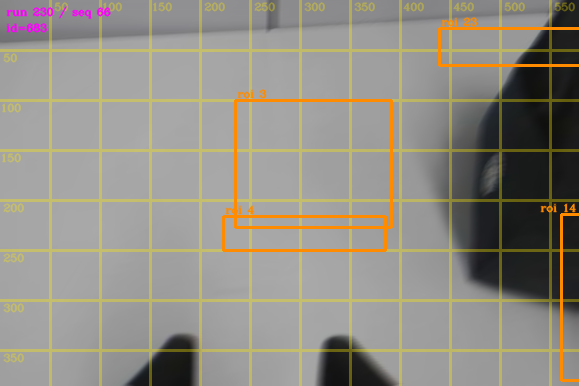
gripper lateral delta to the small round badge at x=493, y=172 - Right 196mm.
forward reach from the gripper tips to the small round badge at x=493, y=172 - 309mm.
